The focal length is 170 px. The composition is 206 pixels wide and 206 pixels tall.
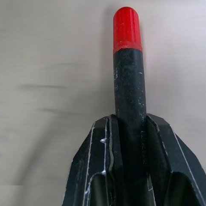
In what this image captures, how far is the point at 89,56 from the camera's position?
113mm

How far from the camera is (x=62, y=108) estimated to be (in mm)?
104

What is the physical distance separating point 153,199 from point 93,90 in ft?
0.219

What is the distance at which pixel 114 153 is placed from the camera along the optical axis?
0.215ft

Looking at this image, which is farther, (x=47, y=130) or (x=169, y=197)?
(x=47, y=130)

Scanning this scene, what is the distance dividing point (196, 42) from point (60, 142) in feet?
0.355

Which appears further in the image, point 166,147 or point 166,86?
point 166,86

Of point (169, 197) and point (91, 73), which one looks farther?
point (91, 73)

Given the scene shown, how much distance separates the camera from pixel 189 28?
11.2cm

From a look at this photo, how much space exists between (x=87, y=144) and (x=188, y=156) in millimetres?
40

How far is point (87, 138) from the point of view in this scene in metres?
0.073

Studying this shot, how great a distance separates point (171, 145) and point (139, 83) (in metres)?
0.038

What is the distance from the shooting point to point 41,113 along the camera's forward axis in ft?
0.341

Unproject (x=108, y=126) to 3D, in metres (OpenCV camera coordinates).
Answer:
(0.003, 0.011, 0.079)

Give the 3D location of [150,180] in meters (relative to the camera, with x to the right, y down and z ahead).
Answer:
(0.022, 0.035, 0.076)

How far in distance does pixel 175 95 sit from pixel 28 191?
0.100m

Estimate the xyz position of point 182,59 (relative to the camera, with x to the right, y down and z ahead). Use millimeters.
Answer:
(51, -28, 107)

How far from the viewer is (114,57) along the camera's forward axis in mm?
99

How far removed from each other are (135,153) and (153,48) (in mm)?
69

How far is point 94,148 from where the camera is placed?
65 millimetres

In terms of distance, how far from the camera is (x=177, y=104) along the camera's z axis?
3.92 inches
